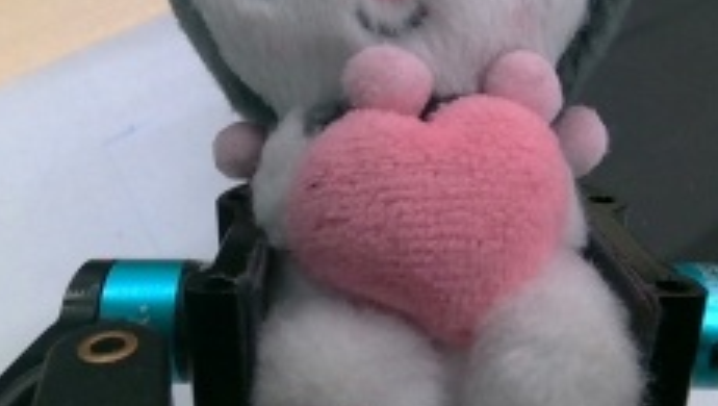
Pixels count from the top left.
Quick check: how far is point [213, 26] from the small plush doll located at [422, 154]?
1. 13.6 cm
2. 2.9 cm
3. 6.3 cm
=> 2.
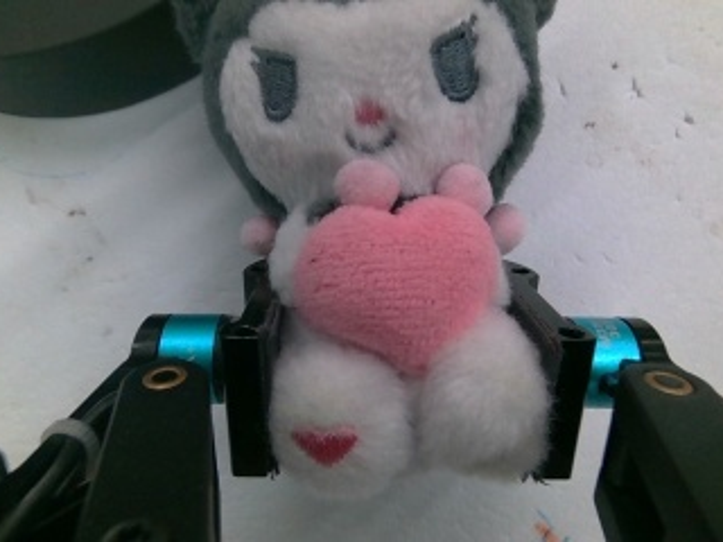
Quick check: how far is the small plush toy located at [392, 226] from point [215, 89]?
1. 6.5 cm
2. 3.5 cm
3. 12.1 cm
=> 2.
